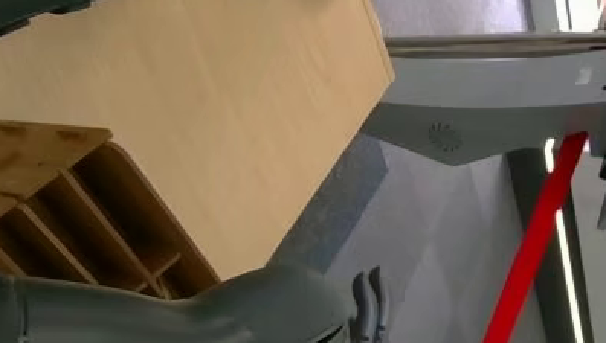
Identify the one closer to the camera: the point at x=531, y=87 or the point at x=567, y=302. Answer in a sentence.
Depth-wise, of the point at x=531, y=87 and the point at x=567, y=302, the nearer is the point at x=531, y=87.
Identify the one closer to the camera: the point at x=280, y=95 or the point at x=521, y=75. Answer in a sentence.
Depth-wise, of the point at x=280, y=95 and the point at x=521, y=75, the nearer is the point at x=280, y=95.
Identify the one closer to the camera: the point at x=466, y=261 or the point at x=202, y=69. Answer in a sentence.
Depth-wise, of the point at x=466, y=261 and the point at x=202, y=69, the nearer is the point at x=202, y=69.
